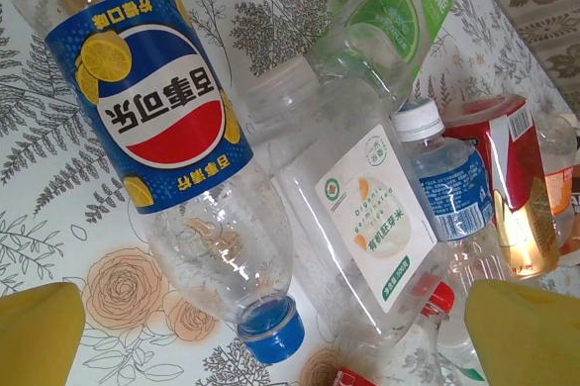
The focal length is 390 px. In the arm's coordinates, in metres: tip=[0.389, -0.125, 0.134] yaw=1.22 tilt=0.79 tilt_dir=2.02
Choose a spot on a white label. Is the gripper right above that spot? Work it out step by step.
White label: pixel (372, 217)
Spot straight below the gripper: (163, 256)
Gap right in the image ≈ 0.112 m
Gap up in the image ≈ 0.011 m
Image right, in the arm's axes = (cos(yaw), sin(yaw)) = (cos(1.22), sin(1.22)) = (0.344, 0.939)
Image up, in the arm's axes = (-sin(yaw), cos(yaw)) = (-0.939, 0.344)
Move = gap right × image right + gap up × image up = 0.112 × (0.344, 0.939) + 0.011 × (-0.939, 0.344) = (0.028, 0.109) m
New position = tip + move = (0.389, -0.125) + (0.028, 0.109) = (0.417, -0.016) m
Length of the move = √(0.028² + 0.109²) = 0.113 m
Lined up (within 0.02 m)? 0.113 ≥ 0.02, so no
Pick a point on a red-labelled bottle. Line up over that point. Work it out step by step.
Red-labelled bottle: pixel (502, 143)
Spot straight below the gripper: (163, 256)
Gap right in the image ≈ 0.236 m
Gap up in the image ≈ 0.057 m
Image right, in the arm's axes = (cos(yaw), sin(yaw)) = (cos(1.22), sin(1.22)) = (0.344, 0.939)
Image up, in the arm's axes = (-sin(yaw), cos(yaw)) = (-0.939, 0.344)
Move = gap right × image right + gap up × image up = 0.236 × (0.344, 0.939) + 0.057 × (-0.939, 0.344) = (0.028, 0.241) m
New position = tip + move = (0.389, -0.125) + (0.028, 0.241) = (0.417, 0.116) m
Length of the move = √(0.028² + 0.241²) = 0.243 m
Lined up to begin with (within 0.02 m)? 0.243 ≥ 0.02, so no
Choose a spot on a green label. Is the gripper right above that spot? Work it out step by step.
Green label: pixel (392, 18)
Spot straight below the gripper: (163, 256)
Gap right in the image ≈ 0.126 m
Gap up in the image ≈ 0.124 m
Image right, in the arm's axes = (cos(yaw), sin(yaw)) = (cos(1.22), sin(1.22)) = (0.344, 0.939)
Image up, in the arm's axes = (-sin(yaw), cos(yaw)) = (-0.939, 0.344)
Move = gap right × image right + gap up × image up = 0.126 × (0.344, 0.939) + 0.124 × (-0.939, 0.344) = (-0.073, 0.161) m
New position = tip + move = (0.389, -0.125) + (-0.073, 0.161) = (0.316, 0.036) m
Length of the move = √((-0.073)² + 0.161²) = 0.177 m
Lined up (within 0.02 m)? 0.177 ≥ 0.02, so no
